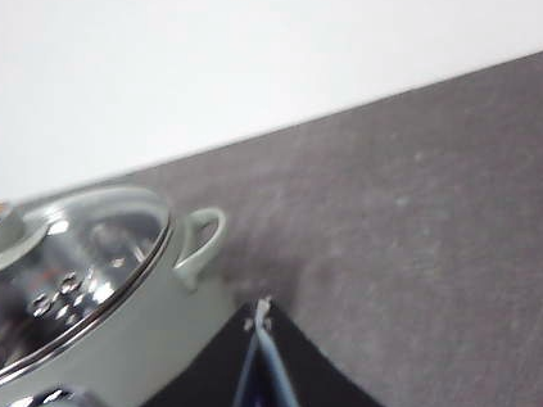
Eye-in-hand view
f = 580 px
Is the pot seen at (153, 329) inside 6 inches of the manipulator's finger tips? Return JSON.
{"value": false}
